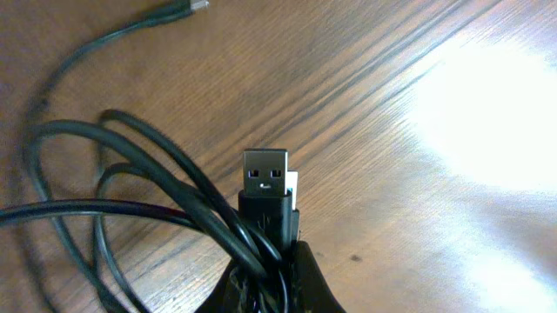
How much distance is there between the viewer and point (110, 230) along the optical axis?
0.142 meters

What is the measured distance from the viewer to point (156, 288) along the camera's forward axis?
0.502ft

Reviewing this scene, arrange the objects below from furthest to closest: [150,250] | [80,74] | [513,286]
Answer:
[513,286] > [150,250] > [80,74]

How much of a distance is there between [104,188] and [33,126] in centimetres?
4.1

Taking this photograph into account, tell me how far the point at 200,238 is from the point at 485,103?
16.6 cm

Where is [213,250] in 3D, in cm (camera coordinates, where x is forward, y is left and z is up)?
(15.1, 3.5, -5.0)

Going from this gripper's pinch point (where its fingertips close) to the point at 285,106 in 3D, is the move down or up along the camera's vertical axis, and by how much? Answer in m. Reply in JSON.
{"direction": "up", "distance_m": 0.058}

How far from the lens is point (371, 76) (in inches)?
5.41

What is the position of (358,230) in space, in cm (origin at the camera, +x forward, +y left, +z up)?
(15.8, -4.4, -4.1)

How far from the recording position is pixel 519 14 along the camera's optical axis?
0.138 meters

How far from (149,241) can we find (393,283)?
142mm

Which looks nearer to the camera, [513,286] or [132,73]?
[132,73]

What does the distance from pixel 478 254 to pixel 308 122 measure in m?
0.135

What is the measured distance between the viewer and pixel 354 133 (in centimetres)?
14.3

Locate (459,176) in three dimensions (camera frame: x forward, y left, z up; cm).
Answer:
(15.6, -10.0, -1.1)

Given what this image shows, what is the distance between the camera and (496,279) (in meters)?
0.177

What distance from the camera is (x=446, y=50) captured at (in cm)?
13.8

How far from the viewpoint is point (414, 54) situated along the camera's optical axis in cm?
13.7

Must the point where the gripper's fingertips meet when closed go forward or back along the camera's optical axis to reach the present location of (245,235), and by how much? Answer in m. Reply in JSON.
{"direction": "back", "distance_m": 0.017}

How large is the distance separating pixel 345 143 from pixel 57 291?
6.69 inches

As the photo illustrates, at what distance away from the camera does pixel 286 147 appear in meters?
0.141

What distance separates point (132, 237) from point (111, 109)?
0.066 m

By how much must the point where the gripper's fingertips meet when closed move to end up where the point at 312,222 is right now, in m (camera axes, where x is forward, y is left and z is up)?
(0.058, -0.019, -0.002)

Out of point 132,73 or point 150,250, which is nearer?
point 132,73

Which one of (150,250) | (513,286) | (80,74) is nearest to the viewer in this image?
(80,74)

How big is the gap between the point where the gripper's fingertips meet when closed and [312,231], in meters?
0.063

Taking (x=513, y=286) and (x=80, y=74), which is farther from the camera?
(x=513, y=286)
